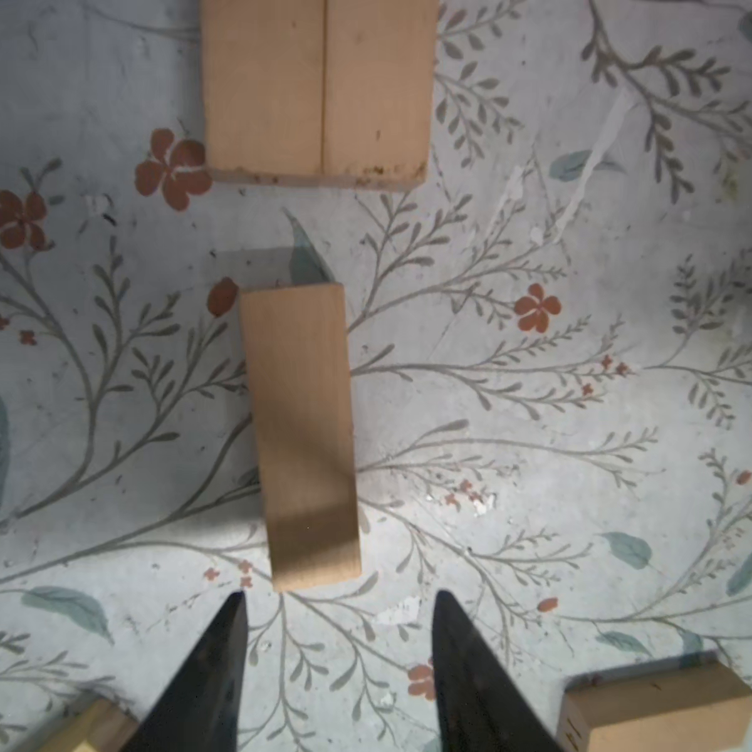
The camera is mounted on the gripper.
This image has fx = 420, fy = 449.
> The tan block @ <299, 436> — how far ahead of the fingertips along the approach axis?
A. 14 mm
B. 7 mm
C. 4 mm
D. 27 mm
D
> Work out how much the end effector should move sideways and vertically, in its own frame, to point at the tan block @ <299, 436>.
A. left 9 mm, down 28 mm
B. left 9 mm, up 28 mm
B
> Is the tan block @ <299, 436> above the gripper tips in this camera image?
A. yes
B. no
A
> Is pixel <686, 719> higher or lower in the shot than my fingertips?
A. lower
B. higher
A
